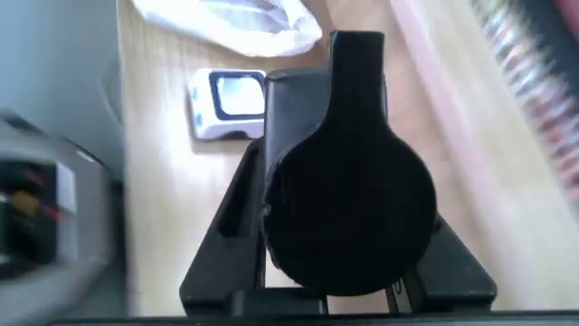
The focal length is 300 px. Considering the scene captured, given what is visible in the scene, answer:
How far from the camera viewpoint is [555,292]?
0.969 feet

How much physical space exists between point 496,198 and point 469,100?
12.2cm

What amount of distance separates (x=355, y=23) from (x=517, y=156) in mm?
463

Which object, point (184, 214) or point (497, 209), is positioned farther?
point (184, 214)

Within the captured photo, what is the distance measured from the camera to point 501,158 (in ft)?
1.119

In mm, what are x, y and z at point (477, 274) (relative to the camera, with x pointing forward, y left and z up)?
(72, -46, -28)

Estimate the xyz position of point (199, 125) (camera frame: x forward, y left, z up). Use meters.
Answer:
(0.431, 0.131, 0.053)

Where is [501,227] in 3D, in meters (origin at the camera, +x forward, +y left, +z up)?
(0.295, -0.213, -0.066)

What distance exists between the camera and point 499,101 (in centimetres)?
40.5

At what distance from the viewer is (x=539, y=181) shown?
14.82 inches

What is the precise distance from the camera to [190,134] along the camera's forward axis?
449 mm

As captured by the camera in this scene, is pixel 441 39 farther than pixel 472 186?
Yes

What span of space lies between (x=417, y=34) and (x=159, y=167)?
14.95 inches

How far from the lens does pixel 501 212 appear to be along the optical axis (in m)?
0.297

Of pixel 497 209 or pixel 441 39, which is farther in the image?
pixel 441 39

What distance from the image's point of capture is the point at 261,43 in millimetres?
532

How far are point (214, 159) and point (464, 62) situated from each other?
374 millimetres

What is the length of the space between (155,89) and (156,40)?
93 millimetres

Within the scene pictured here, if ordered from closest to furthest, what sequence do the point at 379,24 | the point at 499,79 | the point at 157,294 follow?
1. the point at 157,294
2. the point at 499,79
3. the point at 379,24

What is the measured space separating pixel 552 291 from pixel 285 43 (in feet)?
1.652

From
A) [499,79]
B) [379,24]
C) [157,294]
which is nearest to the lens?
[157,294]

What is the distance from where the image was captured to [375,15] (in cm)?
63.4

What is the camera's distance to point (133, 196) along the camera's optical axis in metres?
0.380
